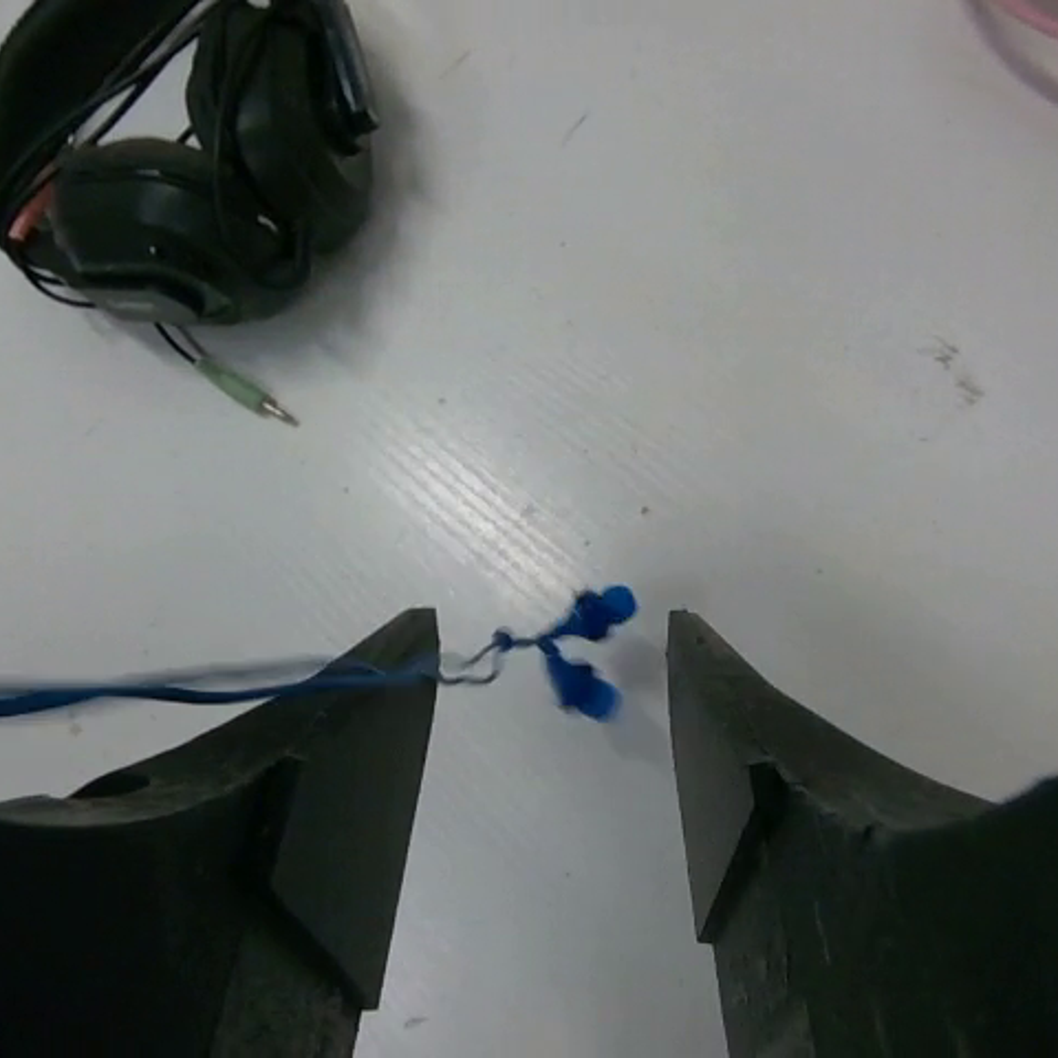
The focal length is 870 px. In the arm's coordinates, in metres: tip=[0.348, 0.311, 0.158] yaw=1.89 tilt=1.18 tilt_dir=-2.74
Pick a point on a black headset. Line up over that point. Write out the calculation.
Black headset: at (177, 232)
Where the gripper would land: (644, 710)
Error right in the image ~ -0.143 m
Error up in the image ~ 0.147 m
Image right, in the arm's axes = (cos(yaw), sin(yaw)) = (cos(1.89), sin(1.89)) = (-0.314, 0.949)
Image up, in the arm's axes = (-sin(yaw), cos(yaw)) = (-0.949, -0.314)
Move = error right * image right + error up * image up = -0.143 * (-0.314, 0.949) + 0.147 * (-0.949, -0.314) = (-0.095, -0.182) m
Goal = tip + move = (0.348, 0.311) + (-0.095, -0.182) = (0.253, 0.129) m
Distance to move = sqrt((-0.095)**2 + (-0.182)**2) = 0.205 m
Lined up before the move (within 0.02 m)? 0.205 >= 0.02, so no
